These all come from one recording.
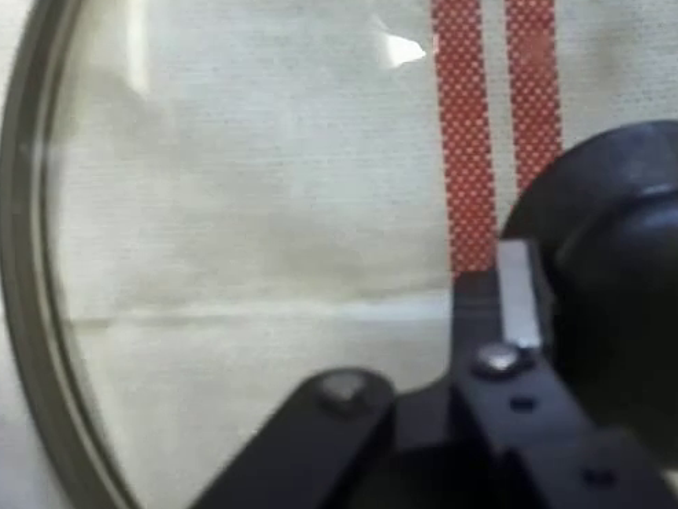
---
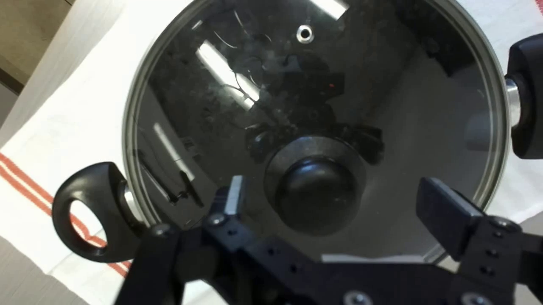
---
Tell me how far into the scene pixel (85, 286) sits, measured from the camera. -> ~410 mm
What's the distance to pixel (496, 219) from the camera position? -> ~117 mm
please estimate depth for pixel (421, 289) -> ~85 mm
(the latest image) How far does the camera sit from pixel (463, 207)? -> ~127 mm
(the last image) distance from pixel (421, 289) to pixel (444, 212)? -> ~63 mm
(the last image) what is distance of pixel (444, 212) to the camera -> ~136 mm
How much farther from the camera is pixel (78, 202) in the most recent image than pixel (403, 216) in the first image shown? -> 151 mm
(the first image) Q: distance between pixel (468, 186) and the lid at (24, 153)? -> ~88 mm
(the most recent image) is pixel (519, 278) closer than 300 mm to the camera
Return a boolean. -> True
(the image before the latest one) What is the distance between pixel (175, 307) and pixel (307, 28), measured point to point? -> ~65 mm
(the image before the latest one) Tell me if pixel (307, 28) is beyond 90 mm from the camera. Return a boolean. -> True
